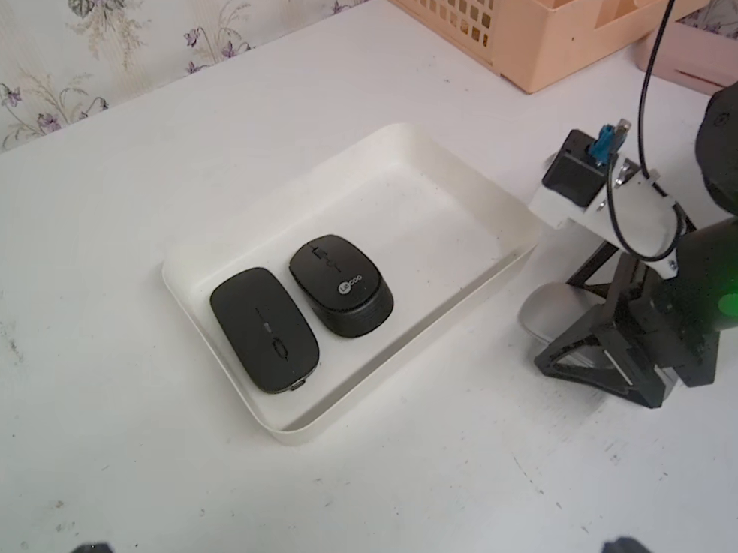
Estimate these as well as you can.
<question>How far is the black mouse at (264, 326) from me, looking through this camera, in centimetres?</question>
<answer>38.3 centimetres</answer>
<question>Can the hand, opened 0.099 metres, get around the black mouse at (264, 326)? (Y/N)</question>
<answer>Y</answer>
